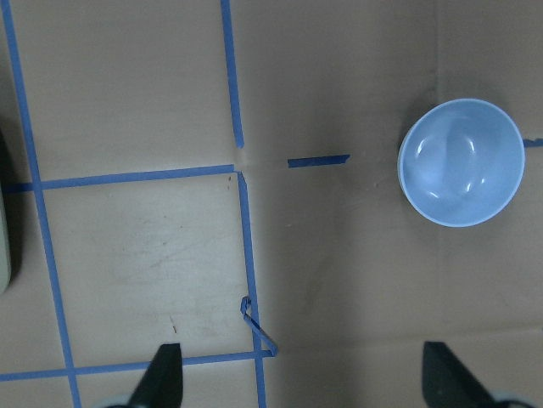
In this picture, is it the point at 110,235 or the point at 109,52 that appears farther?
the point at 110,235

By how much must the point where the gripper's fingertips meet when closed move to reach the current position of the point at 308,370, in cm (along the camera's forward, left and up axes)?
(34.9, -3.1, -15.8)

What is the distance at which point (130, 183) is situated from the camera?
46.3cm

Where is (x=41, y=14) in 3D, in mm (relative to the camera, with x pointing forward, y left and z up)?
(430, 258, 208)

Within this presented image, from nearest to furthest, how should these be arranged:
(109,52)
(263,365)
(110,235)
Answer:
(109,52) < (110,235) < (263,365)

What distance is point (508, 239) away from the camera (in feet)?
1.602

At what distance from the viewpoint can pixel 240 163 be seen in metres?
0.463

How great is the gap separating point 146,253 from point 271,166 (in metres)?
0.186

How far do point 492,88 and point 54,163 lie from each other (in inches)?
20.42

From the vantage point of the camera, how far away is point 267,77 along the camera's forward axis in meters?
0.448

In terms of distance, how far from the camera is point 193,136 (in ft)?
1.499

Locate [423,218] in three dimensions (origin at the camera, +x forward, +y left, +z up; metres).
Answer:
(0.483, -0.183, -0.019)

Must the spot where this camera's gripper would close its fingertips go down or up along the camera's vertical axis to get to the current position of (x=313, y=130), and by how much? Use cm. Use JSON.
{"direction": "up", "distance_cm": 14.4}

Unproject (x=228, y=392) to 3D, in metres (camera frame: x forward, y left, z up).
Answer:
(0.511, 0.061, -0.246)

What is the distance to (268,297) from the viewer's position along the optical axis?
0.492 meters

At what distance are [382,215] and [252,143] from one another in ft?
0.590

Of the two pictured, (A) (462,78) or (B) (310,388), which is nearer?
(A) (462,78)

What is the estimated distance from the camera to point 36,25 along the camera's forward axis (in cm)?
43.2

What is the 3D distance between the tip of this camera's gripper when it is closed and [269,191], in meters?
0.319

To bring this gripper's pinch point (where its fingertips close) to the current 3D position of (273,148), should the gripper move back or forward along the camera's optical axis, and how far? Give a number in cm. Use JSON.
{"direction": "forward", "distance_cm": 30.1}

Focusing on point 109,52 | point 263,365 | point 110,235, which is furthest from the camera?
point 263,365

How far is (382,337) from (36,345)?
1.441 ft

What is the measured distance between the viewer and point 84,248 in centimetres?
47.4

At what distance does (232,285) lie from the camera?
1.600 feet

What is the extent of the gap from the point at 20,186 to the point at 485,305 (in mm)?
589

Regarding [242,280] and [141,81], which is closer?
[141,81]

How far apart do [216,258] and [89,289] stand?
162mm
